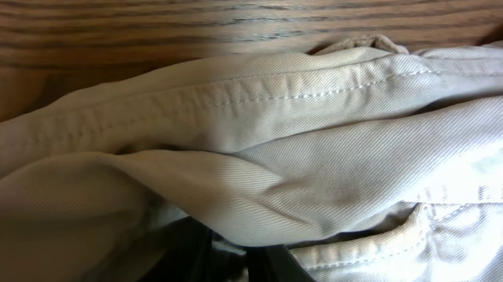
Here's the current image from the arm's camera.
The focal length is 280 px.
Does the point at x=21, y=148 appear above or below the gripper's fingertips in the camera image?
Above
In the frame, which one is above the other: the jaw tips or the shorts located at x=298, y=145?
The shorts located at x=298, y=145
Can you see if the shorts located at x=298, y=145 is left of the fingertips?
No
